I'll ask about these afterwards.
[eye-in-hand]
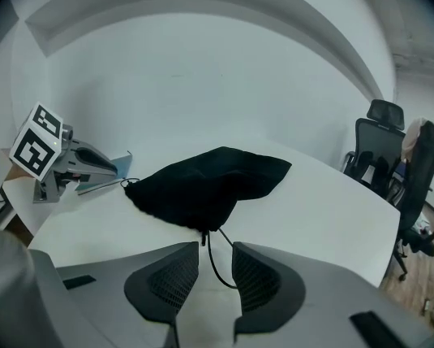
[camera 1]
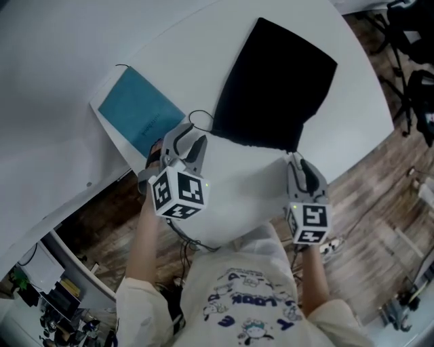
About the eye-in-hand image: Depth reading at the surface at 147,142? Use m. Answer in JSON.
{"answer_m": 0.451}
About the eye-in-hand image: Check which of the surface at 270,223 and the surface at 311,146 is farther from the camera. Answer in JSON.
{"answer": "surface at 311,146"}
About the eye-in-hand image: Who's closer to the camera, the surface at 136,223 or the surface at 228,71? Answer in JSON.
{"answer": "surface at 136,223"}
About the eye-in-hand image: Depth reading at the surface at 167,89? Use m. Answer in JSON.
{"answer_m": 0.389}
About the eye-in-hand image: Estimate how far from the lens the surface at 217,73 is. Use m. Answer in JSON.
{"answer_m": 0.410}
